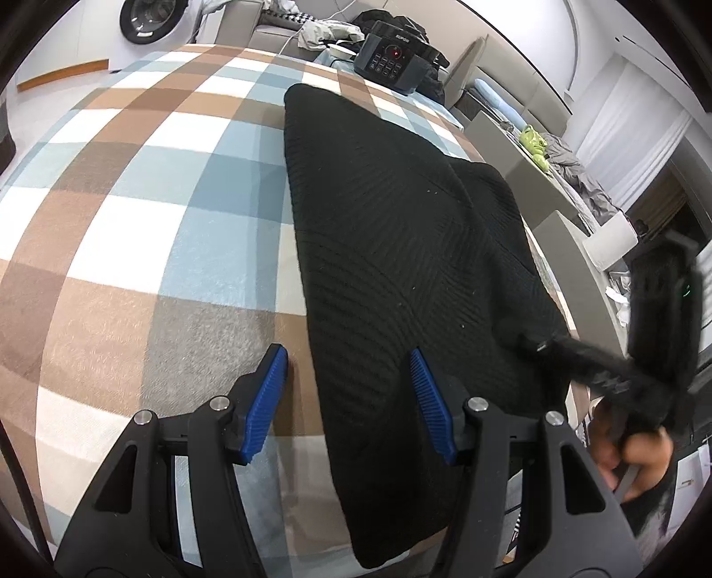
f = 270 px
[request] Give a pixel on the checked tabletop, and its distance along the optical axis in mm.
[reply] (156, 200), 152 millimetres
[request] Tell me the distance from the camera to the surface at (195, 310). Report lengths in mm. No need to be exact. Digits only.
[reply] 132
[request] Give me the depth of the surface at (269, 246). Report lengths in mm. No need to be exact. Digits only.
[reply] 175
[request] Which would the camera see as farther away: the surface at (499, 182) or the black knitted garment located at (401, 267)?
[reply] surface at (499, 182)
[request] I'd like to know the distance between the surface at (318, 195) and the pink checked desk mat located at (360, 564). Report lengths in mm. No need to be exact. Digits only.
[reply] Not found
